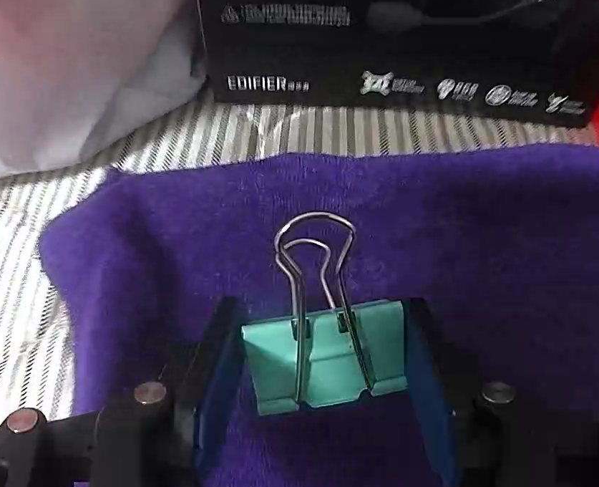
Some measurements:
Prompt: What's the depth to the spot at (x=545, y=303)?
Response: It's about 6.0 in away.

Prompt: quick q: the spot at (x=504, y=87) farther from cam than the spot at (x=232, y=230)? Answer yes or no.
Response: yes

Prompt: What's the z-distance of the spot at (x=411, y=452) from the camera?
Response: Estimated at 5.1 in.

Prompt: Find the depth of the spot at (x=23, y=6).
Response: Roughly 4.2 in.

